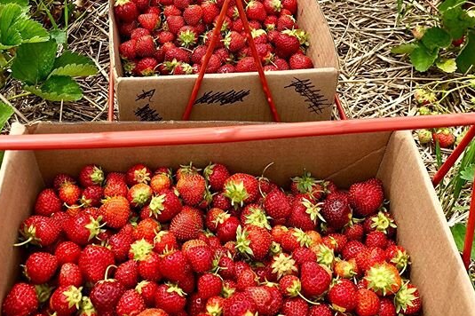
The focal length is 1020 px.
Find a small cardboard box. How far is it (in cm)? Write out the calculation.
Location: (237, 86)
Edge pixels: (114, 86), (333, 43)
Span in the image = √((333 - 114)² + (86 - 43)²) = 223 px
Real span ≈ 26.3 cm
Distance from the camera = focal length · real span / span in the image = 1020 · 26.3 / 223 = 120.3 cm
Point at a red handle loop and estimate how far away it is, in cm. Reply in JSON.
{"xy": [227, 1], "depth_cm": 106.3}
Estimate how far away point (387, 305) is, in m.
1.037
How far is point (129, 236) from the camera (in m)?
1.066
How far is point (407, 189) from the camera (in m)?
1.097
